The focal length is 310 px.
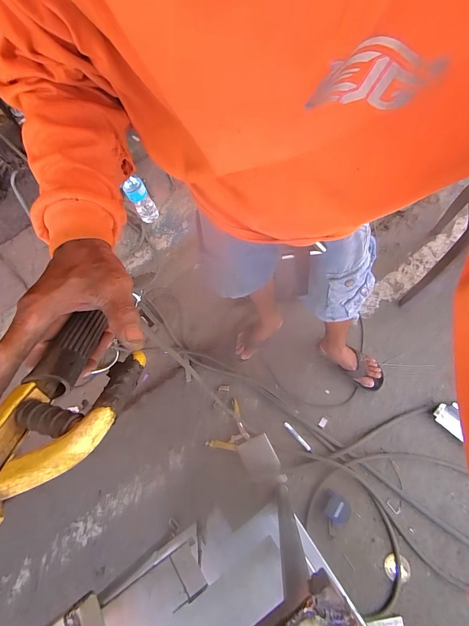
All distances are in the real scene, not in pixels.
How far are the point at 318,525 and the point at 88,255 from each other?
1.026 metres

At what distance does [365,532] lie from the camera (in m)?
0.910

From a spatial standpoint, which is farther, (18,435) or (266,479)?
(266,479)

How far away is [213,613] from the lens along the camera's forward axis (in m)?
0.495

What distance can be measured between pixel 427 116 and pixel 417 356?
1.020 meters

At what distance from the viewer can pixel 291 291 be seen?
47.10 inches

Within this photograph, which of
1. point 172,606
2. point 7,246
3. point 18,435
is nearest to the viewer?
point 18,435

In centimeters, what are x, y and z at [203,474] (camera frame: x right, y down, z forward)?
(-10.1, 52.0, 98.3)

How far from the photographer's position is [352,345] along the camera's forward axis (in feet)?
3.658

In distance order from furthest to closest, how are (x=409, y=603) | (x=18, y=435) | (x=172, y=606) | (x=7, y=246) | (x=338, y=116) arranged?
(x=7, y=246), (x=409, y=603), (x=172, y=606), (x=338, y=116), (x=18, y=435)

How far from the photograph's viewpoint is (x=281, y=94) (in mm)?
205

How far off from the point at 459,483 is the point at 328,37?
3.867 ft

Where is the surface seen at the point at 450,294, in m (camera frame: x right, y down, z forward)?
(0.760, -0.066, 1.076)

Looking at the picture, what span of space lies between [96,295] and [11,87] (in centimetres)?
23.2

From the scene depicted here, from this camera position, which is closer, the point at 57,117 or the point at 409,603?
the point at 57,117

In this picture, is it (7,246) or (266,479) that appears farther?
(7,246)

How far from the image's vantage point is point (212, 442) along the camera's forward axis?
3.336 feet

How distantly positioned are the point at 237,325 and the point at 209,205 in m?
0.687

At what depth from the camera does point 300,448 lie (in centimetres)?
99.4

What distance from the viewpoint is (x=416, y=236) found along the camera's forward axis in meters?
1.209

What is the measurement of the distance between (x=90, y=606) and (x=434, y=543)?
3.276 feet

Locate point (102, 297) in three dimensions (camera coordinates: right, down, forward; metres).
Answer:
(-0.104, -0.012, 0.241)

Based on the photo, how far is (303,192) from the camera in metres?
0.416
